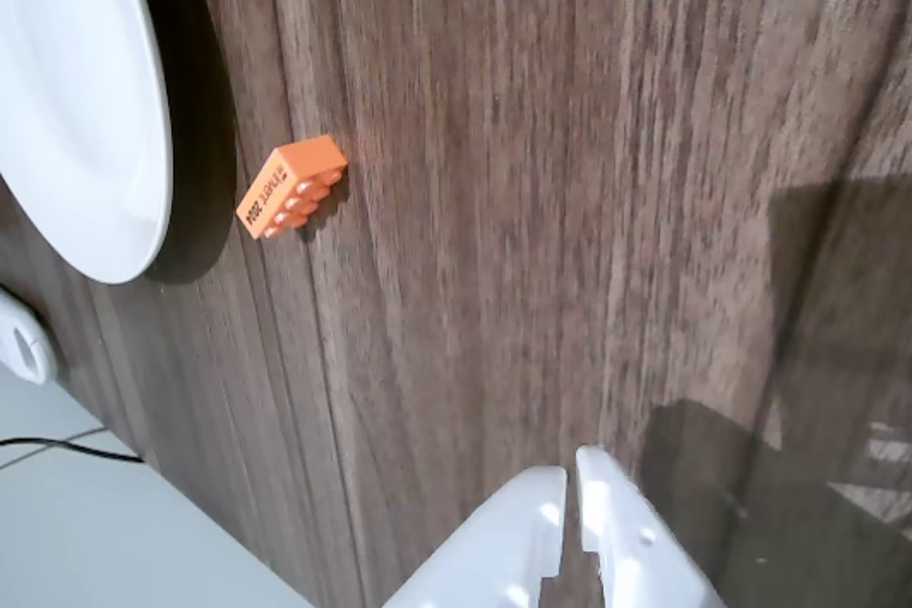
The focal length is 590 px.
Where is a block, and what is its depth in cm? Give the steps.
Position in the image: (299, 173)
Edges: (251, 236), (328, 137)
Apparent size = √((328 − 251)² + (236 − 137)²) = 125 px
Physical size ≈ 3.7 cm
Depth = focal length × physical size / apparent size = 590 × 3.7 / 125 = 17.5 cm
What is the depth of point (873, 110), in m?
0.09
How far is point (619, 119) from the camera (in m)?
0.12
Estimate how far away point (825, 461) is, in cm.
11.5
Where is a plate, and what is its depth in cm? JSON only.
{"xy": [86, 131], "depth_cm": 25.2}
